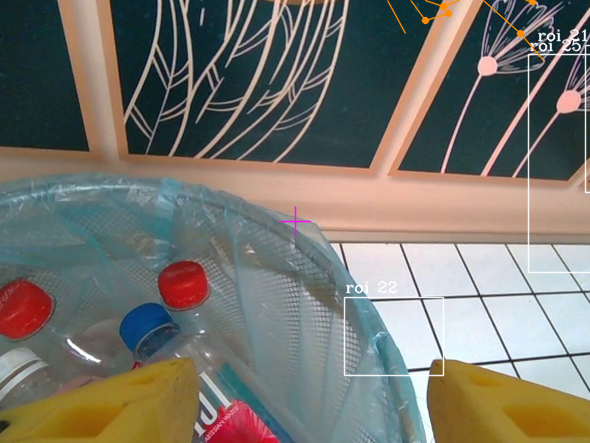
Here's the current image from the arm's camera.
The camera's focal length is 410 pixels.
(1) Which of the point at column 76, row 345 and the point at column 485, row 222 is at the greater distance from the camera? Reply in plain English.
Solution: The more distant is the point at column 485, row 222.
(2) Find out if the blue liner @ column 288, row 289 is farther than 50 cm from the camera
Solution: Nope
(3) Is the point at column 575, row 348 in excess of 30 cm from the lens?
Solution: Yep
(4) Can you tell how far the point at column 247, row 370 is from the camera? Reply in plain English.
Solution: 23.1 cm from the camera.
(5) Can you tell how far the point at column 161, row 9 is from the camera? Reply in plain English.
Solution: The depth is 37.5 cm.
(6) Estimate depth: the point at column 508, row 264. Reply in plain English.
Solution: 65.6 cm.
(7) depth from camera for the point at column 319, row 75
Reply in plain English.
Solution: About 44.7 cm from the camera.
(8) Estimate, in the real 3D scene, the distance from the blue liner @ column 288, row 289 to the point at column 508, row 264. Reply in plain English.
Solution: Estimated: 54.1 cm.
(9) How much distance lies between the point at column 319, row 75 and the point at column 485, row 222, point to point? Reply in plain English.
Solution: approx 42.0 cm
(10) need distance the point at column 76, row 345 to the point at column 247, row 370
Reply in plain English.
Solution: They're about 11.6 cm apart.
